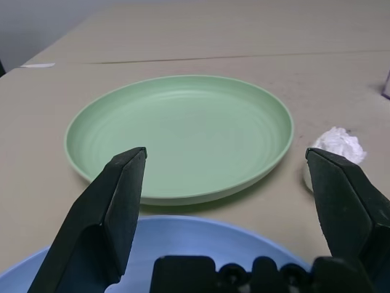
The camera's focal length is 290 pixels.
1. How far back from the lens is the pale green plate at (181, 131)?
27.4 cm
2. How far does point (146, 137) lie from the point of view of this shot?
26.8 cm
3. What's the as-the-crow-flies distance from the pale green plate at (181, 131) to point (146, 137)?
3.4 cm
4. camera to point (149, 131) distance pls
27.7 cm
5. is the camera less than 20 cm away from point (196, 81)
no
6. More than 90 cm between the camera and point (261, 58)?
no
